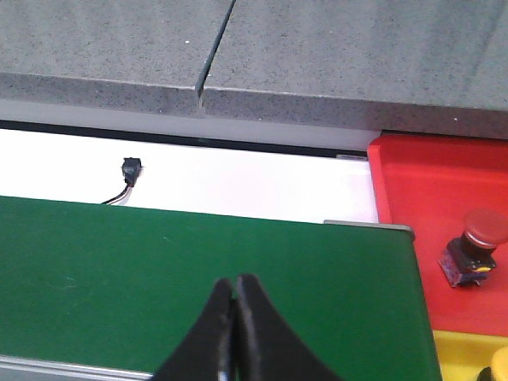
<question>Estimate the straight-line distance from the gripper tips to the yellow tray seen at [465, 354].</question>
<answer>Approx. 32.1 centimeters</answer>
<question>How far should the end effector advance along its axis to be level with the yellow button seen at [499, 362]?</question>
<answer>Approx. 15.6 centimeters</answer>
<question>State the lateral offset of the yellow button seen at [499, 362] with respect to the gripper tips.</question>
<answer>Right by 19.6 centimeters</answer>
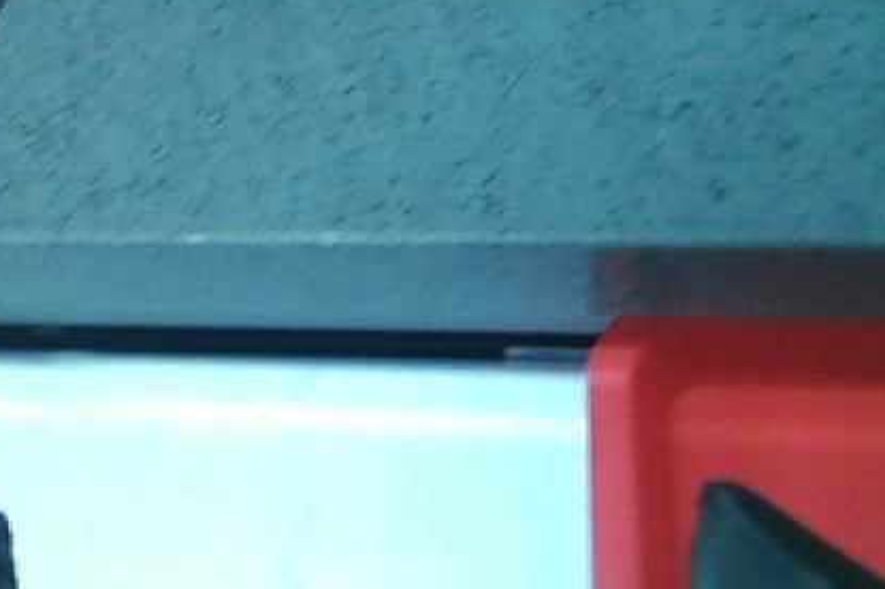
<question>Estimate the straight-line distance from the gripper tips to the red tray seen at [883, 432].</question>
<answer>Approx. 25.8 centimeters</answer>
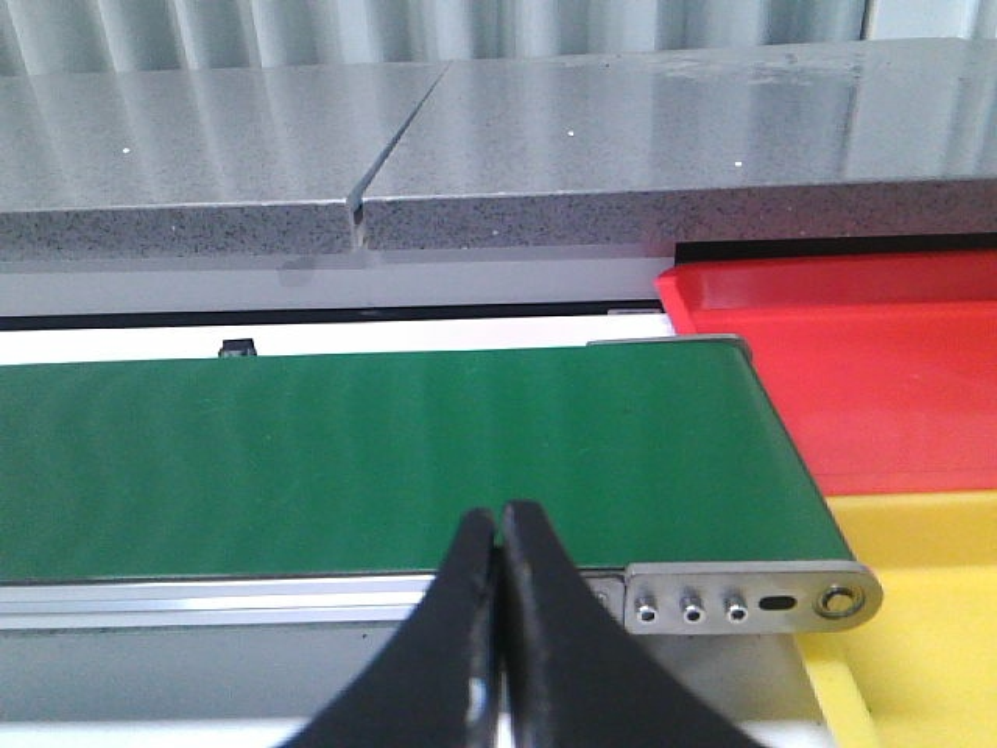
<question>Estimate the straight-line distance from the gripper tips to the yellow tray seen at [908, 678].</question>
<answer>Approx. 24.4 centimeters</answer>
